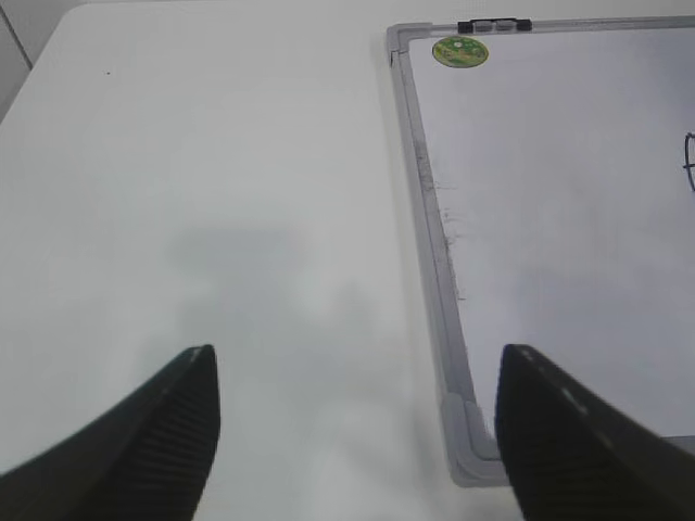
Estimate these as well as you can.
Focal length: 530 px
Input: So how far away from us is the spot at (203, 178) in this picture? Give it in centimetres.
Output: 43.3
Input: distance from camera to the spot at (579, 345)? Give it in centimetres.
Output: 33.1
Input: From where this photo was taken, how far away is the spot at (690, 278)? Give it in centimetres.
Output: 36.2
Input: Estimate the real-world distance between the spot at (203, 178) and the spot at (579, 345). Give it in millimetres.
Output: 301
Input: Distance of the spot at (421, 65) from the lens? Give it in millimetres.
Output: 512
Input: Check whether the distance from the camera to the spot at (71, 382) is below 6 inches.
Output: Nope
